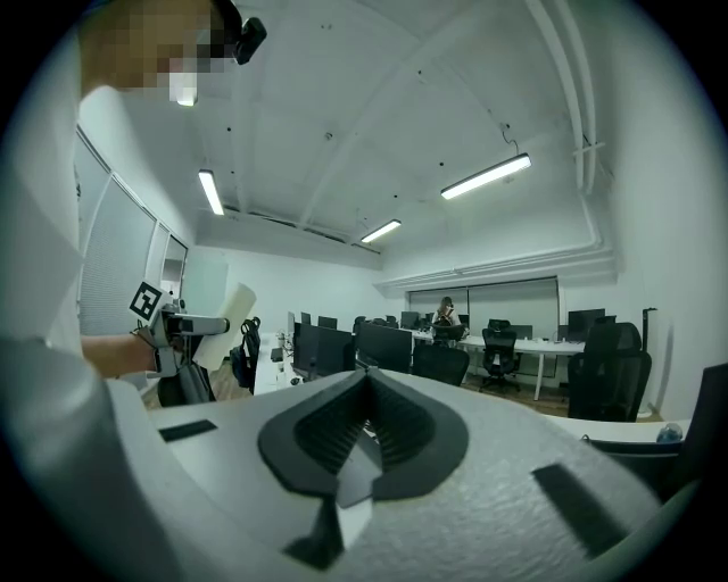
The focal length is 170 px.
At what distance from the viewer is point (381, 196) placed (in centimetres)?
313.7

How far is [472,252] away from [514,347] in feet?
6.438

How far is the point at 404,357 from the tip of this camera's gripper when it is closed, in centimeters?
90.1

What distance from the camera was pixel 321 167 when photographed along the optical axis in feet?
8.152

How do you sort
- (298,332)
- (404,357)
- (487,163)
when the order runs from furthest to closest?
(487,163) > (298,332) > (404,357)

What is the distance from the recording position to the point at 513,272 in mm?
2518

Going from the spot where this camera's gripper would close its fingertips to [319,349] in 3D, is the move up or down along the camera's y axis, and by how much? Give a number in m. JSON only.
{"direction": "down", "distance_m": 0.324}

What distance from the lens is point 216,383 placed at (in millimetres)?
2123

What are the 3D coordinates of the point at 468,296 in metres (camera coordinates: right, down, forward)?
(2.253, 0.209, 3.441)

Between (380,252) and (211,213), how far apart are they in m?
5.135

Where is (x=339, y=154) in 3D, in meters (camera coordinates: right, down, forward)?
(-0.360, -1.856, 2.041)

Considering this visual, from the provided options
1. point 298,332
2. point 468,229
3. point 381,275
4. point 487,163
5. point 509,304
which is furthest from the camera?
point 381,275

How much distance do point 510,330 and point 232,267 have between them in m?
5.513

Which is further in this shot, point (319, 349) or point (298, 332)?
point (298, 332)

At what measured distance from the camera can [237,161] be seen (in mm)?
2032

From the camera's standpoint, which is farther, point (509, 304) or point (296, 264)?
point (296, 264)

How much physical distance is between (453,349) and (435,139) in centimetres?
252.9

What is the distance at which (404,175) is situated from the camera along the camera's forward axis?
2537 millimetres

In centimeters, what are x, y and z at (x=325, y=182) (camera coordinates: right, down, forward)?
(-67.5, -178.8, 264.6)

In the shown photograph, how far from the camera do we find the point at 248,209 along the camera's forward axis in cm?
368.5

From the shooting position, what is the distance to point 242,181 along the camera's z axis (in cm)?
269.2

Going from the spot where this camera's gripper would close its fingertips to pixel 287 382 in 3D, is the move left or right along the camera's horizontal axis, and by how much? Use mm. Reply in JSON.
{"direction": "left", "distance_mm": 586}

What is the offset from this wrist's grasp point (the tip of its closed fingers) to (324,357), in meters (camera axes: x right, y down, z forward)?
(-0.226, 0.354, 0.824)

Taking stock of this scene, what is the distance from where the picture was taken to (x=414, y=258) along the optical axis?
4489 millimetres

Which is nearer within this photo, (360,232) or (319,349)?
(319,349)

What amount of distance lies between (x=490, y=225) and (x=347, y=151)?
2855mm

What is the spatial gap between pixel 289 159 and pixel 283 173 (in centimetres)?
39.0
